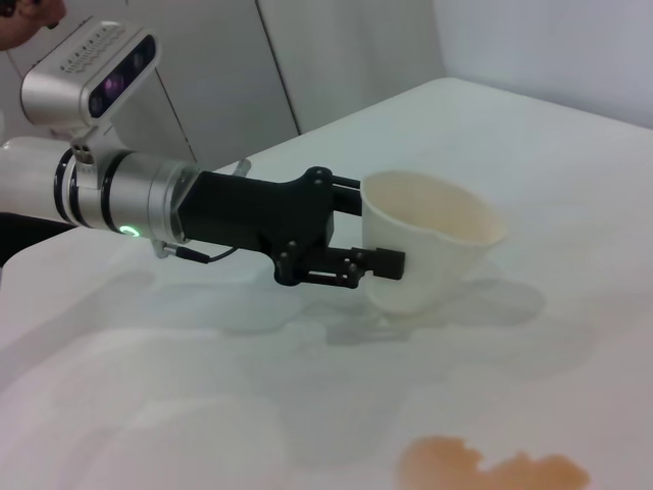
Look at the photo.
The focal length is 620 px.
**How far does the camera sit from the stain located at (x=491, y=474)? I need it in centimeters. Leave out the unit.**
31.3

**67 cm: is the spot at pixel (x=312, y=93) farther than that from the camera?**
yep

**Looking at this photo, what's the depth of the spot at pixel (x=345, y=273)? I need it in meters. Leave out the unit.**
0.366

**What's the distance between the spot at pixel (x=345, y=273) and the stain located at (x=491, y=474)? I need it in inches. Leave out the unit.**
5.2

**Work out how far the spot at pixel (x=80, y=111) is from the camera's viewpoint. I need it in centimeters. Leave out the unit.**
32.5

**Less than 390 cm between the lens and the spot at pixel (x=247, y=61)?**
yep

